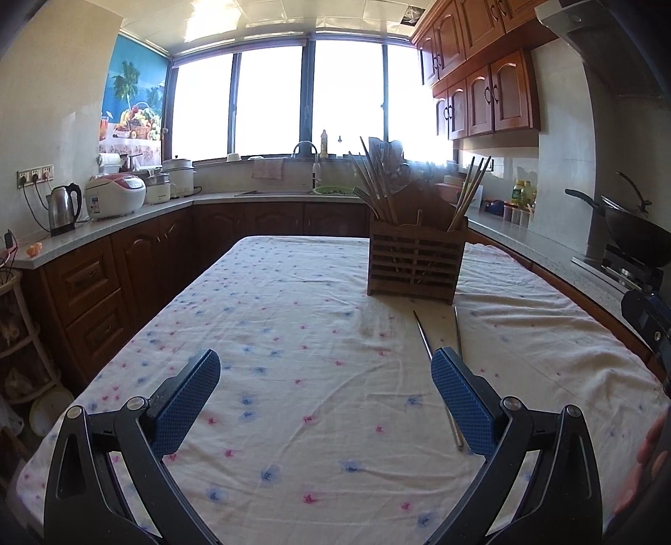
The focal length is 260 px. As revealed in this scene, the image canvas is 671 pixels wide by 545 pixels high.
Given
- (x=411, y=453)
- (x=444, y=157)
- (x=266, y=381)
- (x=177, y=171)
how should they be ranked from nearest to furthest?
(x=411, y=453), (x=266, y=381), (x=177, y=171), (x=444, y=157)

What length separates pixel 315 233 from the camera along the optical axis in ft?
4.87

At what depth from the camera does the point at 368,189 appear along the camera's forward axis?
350 mm

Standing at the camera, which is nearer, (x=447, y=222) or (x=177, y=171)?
(x=447, y=222)

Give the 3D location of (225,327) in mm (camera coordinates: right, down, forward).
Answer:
(-120, 65, 301)

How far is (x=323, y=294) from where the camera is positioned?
39.6 centimetres

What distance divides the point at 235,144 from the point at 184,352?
220.1 centimetres

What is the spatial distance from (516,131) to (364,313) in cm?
120.5

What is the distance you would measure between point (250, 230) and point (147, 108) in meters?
1.57

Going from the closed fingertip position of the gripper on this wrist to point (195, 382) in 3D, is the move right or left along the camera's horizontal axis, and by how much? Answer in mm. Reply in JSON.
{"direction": "left", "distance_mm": 47}

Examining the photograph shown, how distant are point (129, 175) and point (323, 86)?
65.68 inches

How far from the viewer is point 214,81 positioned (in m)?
1.71

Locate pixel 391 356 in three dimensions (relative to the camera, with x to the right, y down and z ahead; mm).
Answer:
(73, 87, 261)

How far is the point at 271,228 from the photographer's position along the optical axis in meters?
1.48

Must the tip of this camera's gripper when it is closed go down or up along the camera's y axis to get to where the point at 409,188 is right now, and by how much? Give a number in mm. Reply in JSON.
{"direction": "up", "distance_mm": 176}

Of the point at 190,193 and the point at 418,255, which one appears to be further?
the point at 190,193

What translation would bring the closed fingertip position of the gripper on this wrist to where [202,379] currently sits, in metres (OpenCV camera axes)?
(-0.047, 0.006, -0.042)

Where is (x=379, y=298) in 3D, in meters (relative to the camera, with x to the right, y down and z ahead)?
(0.086, 0.036, 0.389)

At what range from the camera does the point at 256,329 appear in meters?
0.30

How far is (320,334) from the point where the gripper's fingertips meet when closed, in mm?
172

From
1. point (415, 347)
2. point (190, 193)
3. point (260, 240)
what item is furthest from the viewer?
point (190, 193)

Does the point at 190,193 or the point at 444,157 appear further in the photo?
the point at 444,157

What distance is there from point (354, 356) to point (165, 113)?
264.6 cm

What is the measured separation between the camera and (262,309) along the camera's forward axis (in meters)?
0.35

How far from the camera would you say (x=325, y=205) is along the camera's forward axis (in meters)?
1.42

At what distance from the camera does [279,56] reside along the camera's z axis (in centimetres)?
165.3

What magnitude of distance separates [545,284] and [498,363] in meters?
0.39
